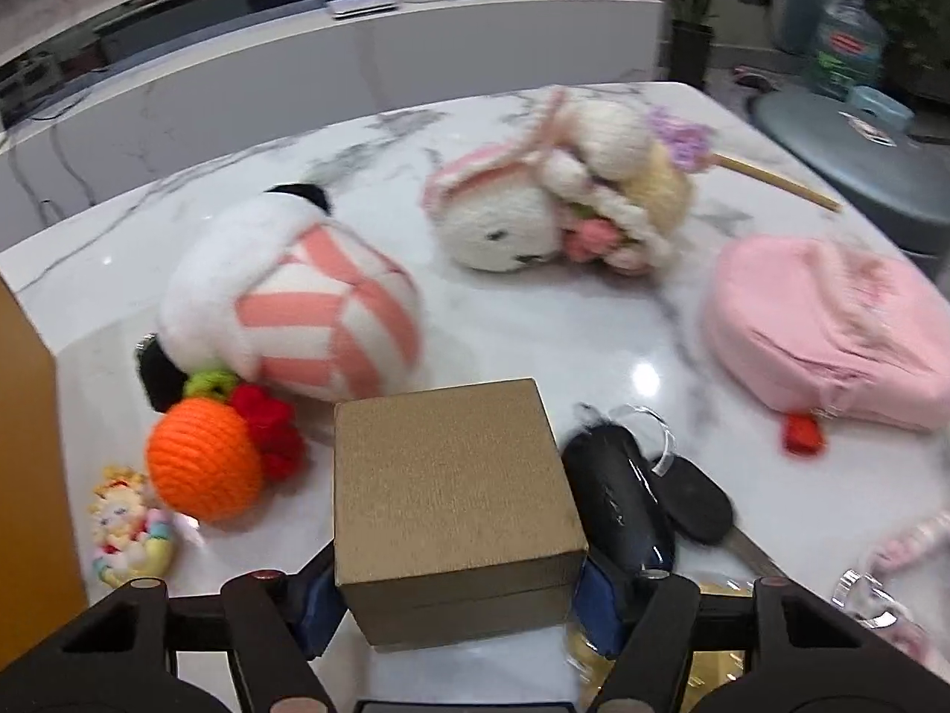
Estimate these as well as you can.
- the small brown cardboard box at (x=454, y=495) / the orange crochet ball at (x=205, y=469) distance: 3.4 in
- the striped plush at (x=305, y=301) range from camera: 6.2 in
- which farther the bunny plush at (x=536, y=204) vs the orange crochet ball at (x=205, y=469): The bunny plush
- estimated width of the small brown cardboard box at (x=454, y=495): 2.1 in
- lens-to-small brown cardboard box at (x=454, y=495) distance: 5.0 in
